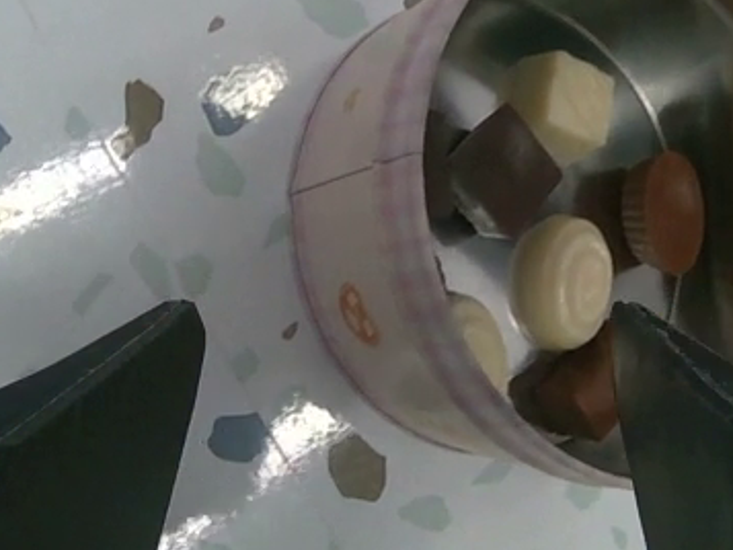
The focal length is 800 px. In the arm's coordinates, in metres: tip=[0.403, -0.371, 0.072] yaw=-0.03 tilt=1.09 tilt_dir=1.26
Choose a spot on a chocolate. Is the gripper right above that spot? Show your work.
Chocolate: pixel (504, 171)
Where the gripper would land: (292, 322)
Offset right in the image ≈ 0.049 m
Offset up in the image ≈ 0.039 m
Image right, in the arm's axes = (cos(yaw), sin(yaw)) = (cos(-0.03), sin(-0.03)) = (1.000, -0.030)
Image up, in the arm's axes = (-sin(yaw), cos(yaw)) = (0.030, 1.000)
Move = offset right × image right + offset up × image up = 0.049 × (1.000, -0.030) + 0.039 × (0.030, 1.000) = (0.050, 0.038) m
Goal = tip + move = (0.403, -0.371) + (0.050, 0.038) = (0.453, -0.333) m
Length of the move = √(0.050² + 0.038²) = 0.063 m
Lined up (within 0.02 m)? 0.063 ≥ 0.02, so no
